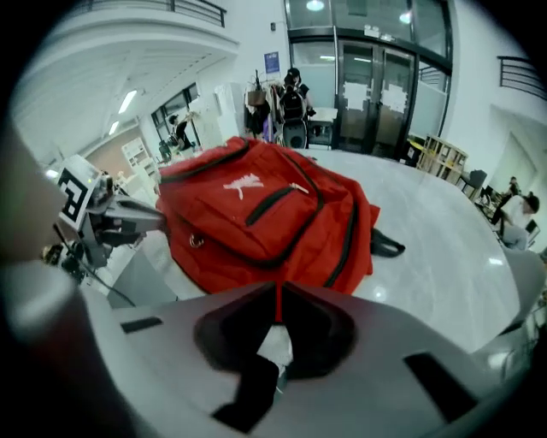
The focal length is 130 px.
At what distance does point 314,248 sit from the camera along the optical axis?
166 millimetres

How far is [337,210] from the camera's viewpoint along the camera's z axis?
0.223 m

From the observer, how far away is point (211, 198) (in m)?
0.186

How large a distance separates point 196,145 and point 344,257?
14.485 feet

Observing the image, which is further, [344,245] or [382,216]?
[382,216]

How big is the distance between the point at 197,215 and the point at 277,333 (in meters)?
0.203

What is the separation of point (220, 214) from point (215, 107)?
3399 mm

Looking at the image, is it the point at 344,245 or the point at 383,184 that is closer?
the point at 344,245

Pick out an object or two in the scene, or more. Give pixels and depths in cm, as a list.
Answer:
- backpack [265,213]: 18.5 cm

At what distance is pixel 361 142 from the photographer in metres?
2.419

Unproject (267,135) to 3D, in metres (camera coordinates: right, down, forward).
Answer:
(-0.210, -1.607, 2.264)

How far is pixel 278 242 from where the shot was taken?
0.577ft

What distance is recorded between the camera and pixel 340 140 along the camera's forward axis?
101.80 inches

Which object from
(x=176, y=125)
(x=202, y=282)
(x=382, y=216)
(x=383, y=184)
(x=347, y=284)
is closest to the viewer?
(x=347, y=284)

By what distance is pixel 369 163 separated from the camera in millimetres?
427

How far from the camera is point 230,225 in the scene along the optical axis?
0.174 metres

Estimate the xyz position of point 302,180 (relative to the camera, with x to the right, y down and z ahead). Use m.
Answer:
(0.049, -0.075, 0.252)

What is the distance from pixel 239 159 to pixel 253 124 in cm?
265.0
